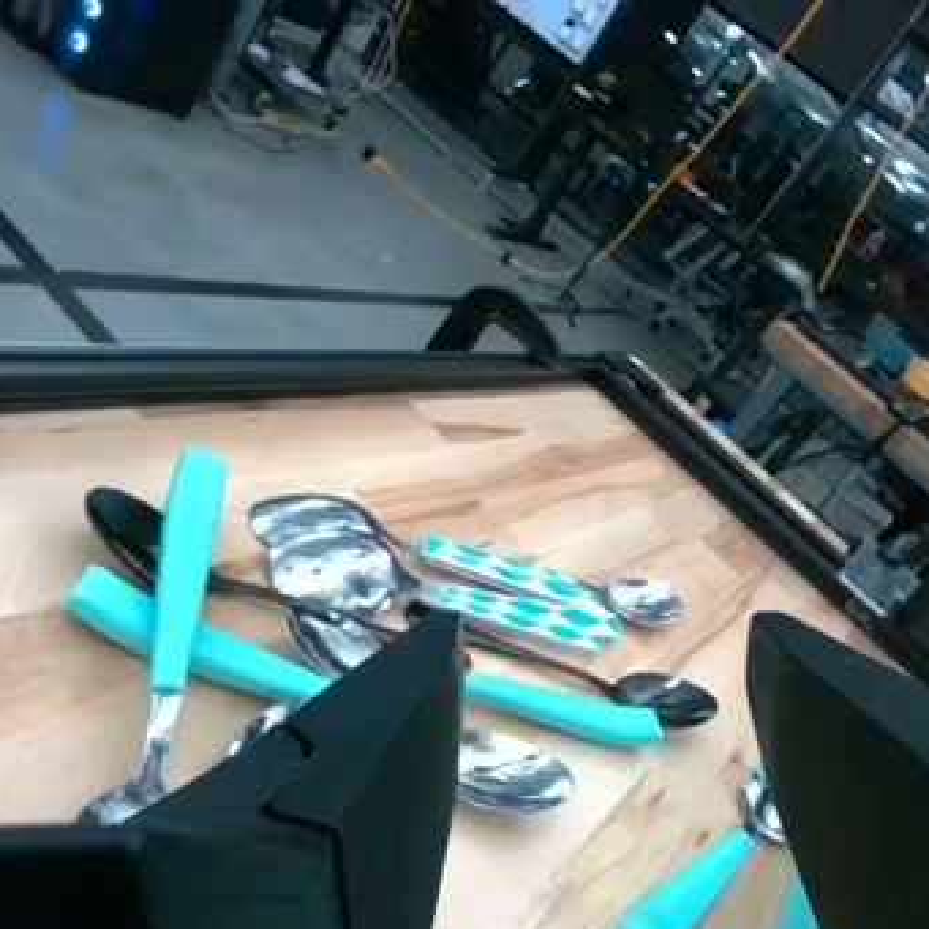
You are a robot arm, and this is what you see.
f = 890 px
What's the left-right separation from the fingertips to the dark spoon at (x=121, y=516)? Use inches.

6.0 to the left

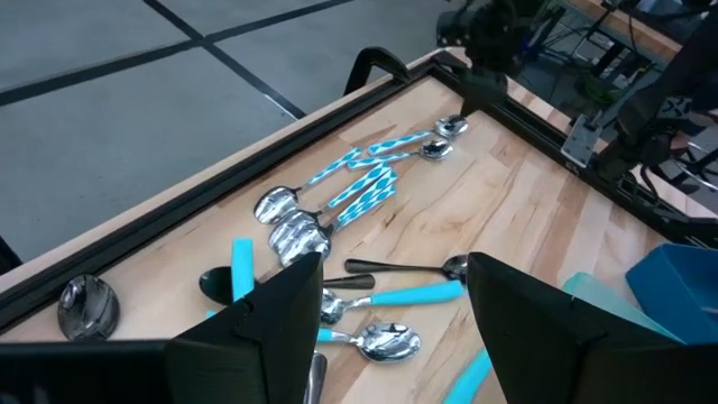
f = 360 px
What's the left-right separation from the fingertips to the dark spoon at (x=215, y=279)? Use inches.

5.5 to the left

